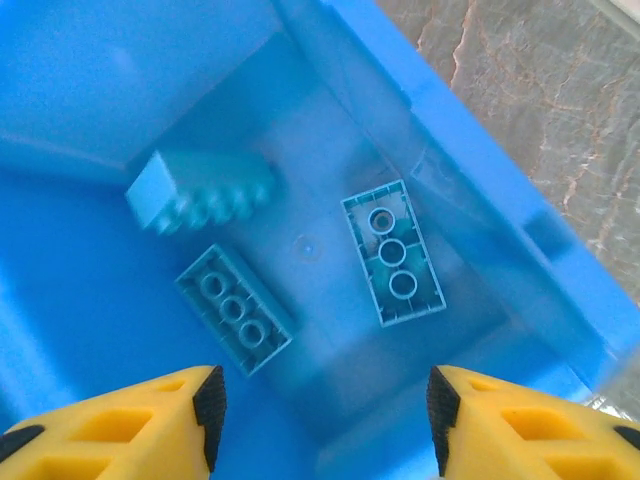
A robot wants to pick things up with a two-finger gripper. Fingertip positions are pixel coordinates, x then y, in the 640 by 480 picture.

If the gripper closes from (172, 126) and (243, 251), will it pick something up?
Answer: Yes

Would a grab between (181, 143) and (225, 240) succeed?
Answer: Yes

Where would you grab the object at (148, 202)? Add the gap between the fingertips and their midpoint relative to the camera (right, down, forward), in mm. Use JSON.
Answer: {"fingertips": [[177, 144], [232, 235]], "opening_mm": 53, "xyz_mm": [-58, -23, 189]}

